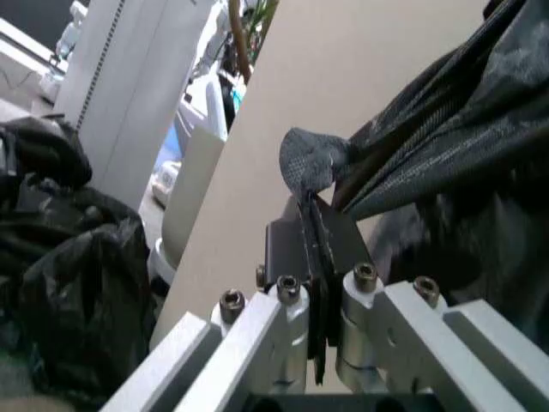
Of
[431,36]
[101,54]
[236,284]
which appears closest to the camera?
[431,36]

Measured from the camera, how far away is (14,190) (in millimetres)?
623

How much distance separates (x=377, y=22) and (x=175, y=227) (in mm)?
812

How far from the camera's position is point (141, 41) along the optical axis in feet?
3.307

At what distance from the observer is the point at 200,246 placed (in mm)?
609

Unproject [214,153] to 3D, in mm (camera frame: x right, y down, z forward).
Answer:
(-188, -141, 972)

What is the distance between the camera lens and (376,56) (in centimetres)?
44.4

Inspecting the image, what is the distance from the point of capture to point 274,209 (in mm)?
504

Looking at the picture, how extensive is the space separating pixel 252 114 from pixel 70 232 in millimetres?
502

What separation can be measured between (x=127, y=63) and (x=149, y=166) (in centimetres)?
29.7

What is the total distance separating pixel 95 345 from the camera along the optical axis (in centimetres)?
51.8

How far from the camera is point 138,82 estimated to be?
1035 millimetres

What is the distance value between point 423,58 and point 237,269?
1.297 feet

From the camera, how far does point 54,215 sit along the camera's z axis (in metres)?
0.708

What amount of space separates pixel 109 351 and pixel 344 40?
0.611 m

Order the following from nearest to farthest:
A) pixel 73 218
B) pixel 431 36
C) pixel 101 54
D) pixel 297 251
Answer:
pixel 297 251, pixel 431 36, pixel 73 218, pixel 101 54

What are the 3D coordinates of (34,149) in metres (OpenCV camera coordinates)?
(-0.734, -0.135, 0.873)

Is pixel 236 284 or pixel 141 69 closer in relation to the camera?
pixel 236 284

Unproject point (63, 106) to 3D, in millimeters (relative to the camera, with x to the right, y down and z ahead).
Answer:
(-750, -277, 1018)

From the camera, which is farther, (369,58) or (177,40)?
(177,40)

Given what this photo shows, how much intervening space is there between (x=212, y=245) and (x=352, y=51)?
384mm

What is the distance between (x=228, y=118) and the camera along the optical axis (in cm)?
224.1

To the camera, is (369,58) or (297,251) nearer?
(297,251)
